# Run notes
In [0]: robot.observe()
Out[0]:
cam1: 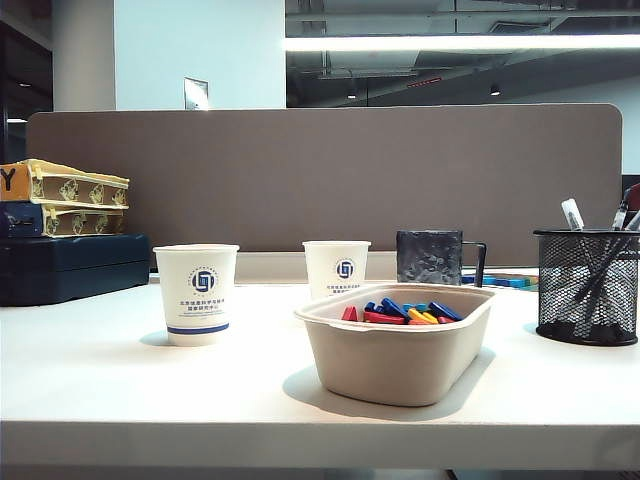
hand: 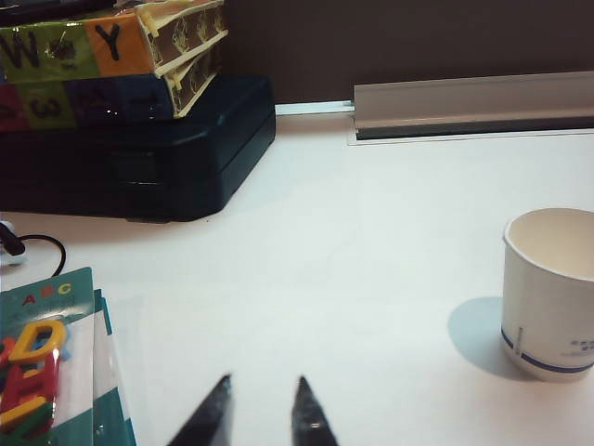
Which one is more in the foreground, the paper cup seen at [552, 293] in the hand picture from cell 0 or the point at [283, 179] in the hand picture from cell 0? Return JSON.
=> {"result": "paper cup seen at [552, 293] in the hand picture from cell 0"}
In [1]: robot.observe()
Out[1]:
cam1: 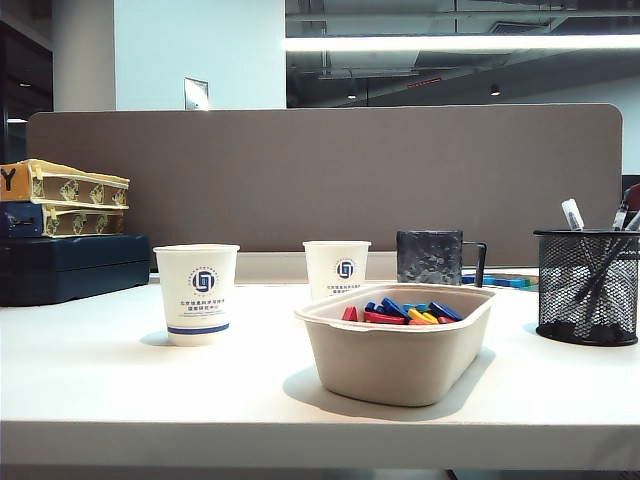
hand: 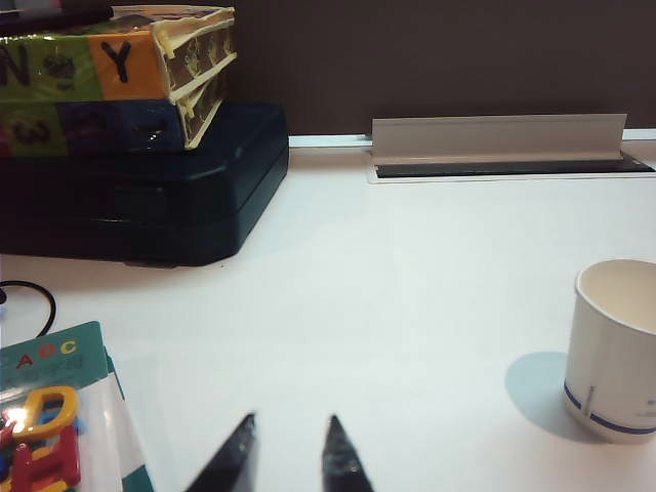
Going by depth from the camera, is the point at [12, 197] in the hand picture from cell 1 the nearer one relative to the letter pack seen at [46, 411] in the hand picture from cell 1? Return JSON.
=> {"result": false}
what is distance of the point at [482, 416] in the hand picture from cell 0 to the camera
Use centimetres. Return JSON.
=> {"result_cm": 23.8}
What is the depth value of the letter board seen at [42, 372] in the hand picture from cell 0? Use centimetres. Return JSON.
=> {"result_cm": 23.7}
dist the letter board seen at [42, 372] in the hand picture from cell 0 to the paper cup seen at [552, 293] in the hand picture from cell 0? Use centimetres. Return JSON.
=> {"result_cm": 27.8}
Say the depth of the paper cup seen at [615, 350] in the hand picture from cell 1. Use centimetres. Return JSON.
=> {"result_cm": 23.4}
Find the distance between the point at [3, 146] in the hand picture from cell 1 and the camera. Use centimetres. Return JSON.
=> {"result_cm": 42.0}
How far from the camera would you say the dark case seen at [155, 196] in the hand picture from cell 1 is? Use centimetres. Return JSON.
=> {"result_cm": 39.9}
